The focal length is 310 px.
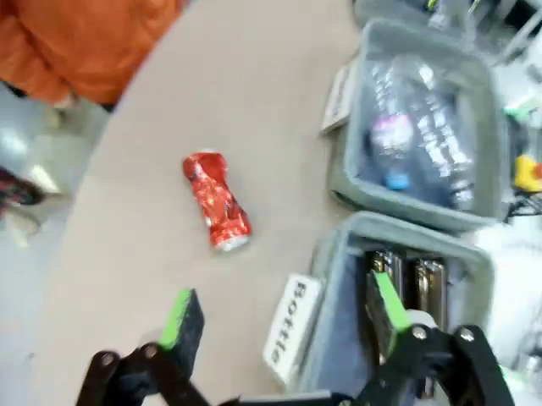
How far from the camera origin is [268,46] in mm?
472

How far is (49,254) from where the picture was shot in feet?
3.917

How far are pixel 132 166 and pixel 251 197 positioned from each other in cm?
17.6

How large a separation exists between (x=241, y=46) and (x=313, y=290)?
40.5cm

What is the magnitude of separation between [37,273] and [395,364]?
1.625 metres

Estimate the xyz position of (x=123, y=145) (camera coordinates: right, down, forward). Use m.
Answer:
(-0.217, -0.091, 0.410)

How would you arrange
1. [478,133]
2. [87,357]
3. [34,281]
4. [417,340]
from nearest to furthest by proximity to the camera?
[417,340] < [87,357] < [478,133] < [34,281]

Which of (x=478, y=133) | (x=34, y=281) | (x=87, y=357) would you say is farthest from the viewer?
(x=34, y=281)

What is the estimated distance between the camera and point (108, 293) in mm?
357

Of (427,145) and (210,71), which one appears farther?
(210,71)

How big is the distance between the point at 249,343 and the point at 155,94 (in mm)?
388

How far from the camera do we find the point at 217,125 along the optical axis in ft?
1.398

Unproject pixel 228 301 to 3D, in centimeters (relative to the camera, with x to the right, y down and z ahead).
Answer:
(-5.3, 11.7, 36.7)

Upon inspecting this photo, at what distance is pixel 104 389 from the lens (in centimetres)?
7.3

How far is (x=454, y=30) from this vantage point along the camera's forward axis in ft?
1.481

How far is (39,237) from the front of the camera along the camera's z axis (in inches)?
47.61

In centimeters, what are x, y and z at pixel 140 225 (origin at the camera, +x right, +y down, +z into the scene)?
(-17.4, 2.4, 38.3)

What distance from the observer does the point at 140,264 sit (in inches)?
14.58

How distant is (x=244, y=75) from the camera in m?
0.453

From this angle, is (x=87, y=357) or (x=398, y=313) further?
(x=87, y=357)

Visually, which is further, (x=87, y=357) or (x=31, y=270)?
(x=31, y=270)

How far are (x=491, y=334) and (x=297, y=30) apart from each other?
0.730 m

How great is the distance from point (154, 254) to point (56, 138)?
1.465 meters
